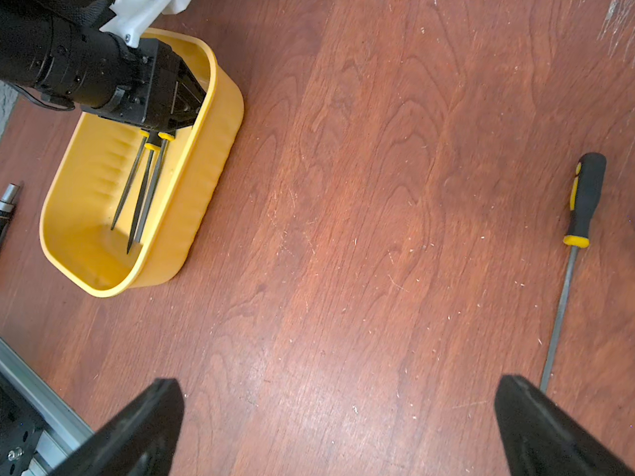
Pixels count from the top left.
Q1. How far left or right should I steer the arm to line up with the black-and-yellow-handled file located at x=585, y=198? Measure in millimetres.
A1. right: 161 mm

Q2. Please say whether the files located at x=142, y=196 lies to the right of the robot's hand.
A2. no

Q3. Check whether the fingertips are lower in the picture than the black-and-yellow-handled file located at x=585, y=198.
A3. yes

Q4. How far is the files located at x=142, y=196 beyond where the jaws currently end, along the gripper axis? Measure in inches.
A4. 11.2 in

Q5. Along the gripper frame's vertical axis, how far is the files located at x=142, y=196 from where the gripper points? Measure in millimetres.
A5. down: 70 mm

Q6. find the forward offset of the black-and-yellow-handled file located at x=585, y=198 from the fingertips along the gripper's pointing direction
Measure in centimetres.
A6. 14.1 cm

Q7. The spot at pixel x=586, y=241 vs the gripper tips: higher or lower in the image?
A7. higher

